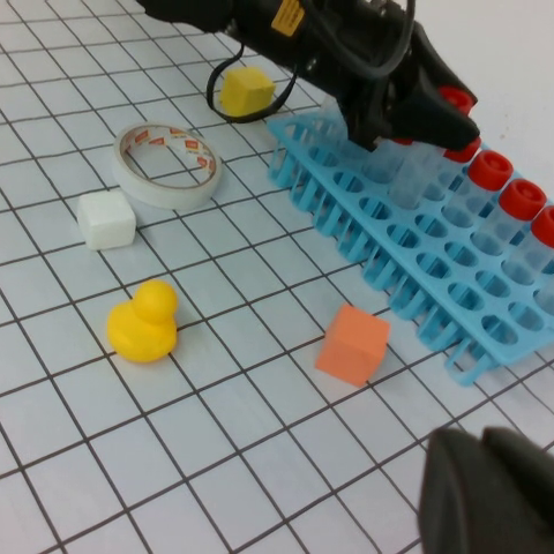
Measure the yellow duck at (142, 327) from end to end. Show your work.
Real span ≈ 5.0 cm
Opposite edges: (142, 284), (142, 361)
Span in the image = 361 - 284 = 77 px
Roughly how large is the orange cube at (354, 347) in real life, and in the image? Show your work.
Real span ≈ 4.9 cm
Opposite edges: (340, 379), (369, 315)
Span in the image = √((369 - 340)² + (379 - 315)²) = 70 px
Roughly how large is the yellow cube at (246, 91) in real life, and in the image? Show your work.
Real span ≈ 5.0 cm
Opposite edges: (222, 91), (274, 91)
Span in the image = 274 - 222 = 52 px
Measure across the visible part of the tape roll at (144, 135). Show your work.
Real span ≈ 9.1 cm
Opposite edges: (113, 154), (219, 180)
Span in the image = √((219 - 113)² + (180 - 154)²) = 109 px
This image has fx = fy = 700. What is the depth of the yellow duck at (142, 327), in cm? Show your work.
Depth = focal length × real span / span in the image = 700 × 5.0 / 77 = 45.5 cm
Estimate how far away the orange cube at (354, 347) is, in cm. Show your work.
Depth = focal length × real span / span in the image = 700 × 4.9 / 70 = 49.0 cm
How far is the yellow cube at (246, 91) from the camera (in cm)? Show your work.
Depth = focal length × real span / span in the image = 700 × 5.0 / 52 = 67.3 cm
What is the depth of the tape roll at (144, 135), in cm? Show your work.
Depth = focal length × real span / span in the image = 700 × 9.1 / 109 = 58.4 cm
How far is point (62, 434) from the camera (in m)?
0.41
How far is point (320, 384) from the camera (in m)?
0.48
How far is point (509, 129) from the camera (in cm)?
71.8
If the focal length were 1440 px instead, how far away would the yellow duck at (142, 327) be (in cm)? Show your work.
Depth = focal length × real span / span in the image = 1440 × 5.0 / 77 = 93.5 cm
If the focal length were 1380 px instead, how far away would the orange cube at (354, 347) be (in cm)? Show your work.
Depth = focal length × real span / span in the image = 1380 × 4.9 / 70 = 96.6 cm
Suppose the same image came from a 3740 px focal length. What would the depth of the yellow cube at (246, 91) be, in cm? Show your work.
Depth = focal length × real span / span in the image = 3740 × 5.0 / 52 = 359.6 cm
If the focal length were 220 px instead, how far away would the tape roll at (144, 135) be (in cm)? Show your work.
Depth = focal length × real span / span in the image = 220 × 9.1 / 109 = 18.4 cm
